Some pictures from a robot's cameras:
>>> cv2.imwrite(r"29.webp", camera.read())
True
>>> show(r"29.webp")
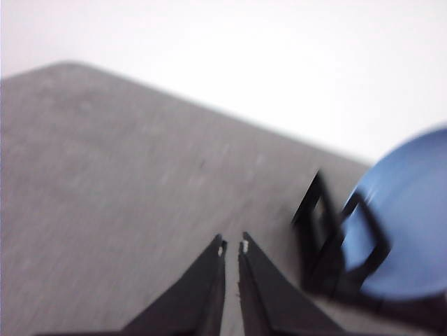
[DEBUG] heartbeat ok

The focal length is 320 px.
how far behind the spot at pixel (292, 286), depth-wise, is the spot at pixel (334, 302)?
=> About 9.2 in
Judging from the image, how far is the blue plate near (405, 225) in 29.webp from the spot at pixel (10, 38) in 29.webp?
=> About 34.3 in
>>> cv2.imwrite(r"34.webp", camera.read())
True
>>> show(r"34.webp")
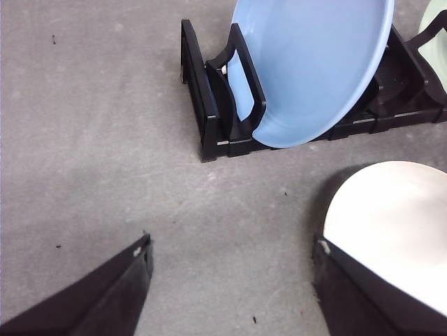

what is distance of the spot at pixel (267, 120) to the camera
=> About 13.3 in
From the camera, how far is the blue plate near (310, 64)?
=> About 11.7 in
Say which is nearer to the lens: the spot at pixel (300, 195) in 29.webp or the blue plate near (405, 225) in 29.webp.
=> The blue plate near (405, 225) in 29.webp
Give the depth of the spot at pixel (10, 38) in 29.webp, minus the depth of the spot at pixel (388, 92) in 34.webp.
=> 14.4 in
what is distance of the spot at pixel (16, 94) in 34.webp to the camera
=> About 13.6 in
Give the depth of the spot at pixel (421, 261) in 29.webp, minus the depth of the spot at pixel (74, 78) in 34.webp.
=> -2.2 in
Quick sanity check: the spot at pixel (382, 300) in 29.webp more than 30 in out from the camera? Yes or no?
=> No
